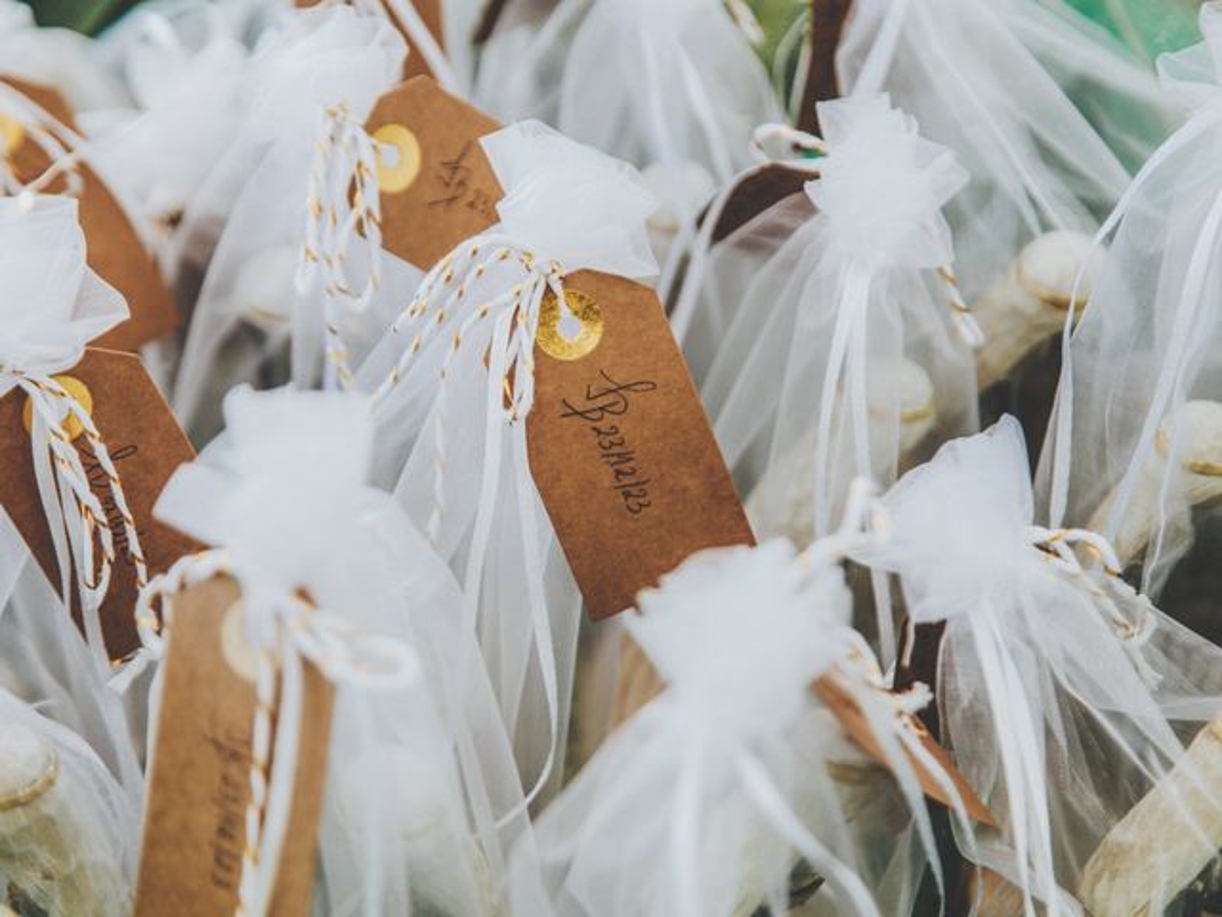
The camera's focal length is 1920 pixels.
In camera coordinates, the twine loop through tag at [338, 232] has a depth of 46.2 centimeters.
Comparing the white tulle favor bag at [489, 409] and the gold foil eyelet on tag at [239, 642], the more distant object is the white tulle favor bag.
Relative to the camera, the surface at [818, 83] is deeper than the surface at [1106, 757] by 7.7 centimeters.
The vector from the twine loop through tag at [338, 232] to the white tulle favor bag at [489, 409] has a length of 6.9 centimeters.
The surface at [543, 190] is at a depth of 41.2 centimeters.
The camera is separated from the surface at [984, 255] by 49.6 centimeters.
